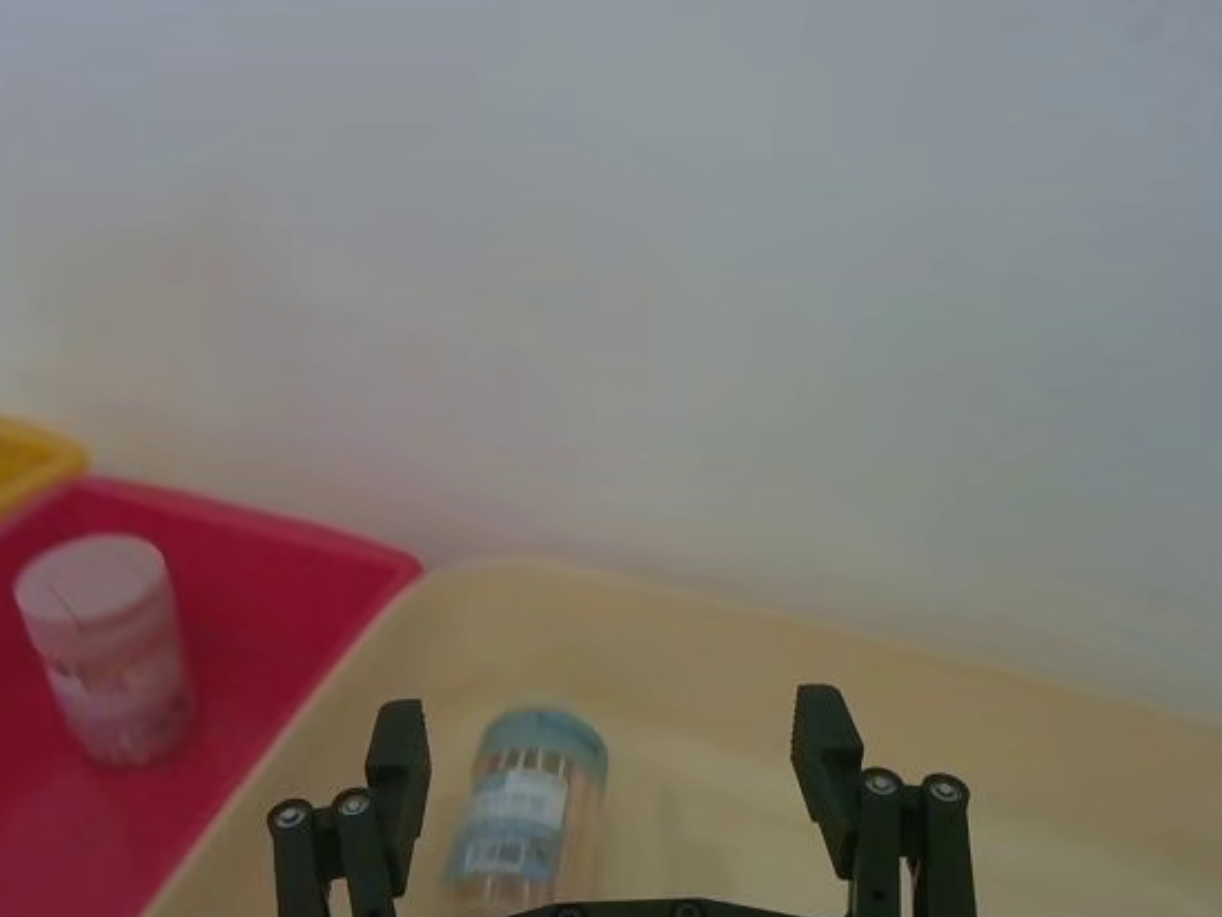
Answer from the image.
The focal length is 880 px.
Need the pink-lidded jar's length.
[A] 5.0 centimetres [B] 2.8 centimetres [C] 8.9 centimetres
[C] 8.9 centimetres
